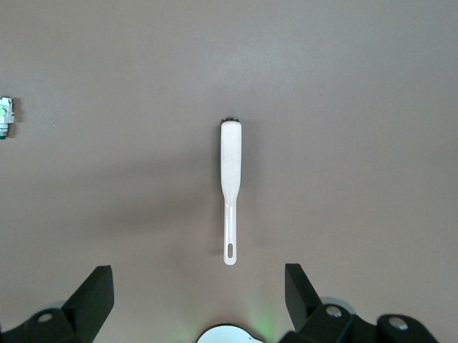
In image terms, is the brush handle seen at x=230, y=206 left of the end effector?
No.
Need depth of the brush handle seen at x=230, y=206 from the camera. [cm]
58 centimeters.
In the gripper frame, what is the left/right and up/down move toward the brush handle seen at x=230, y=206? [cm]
Right: 4 centimeters; down: 8 centimeters.
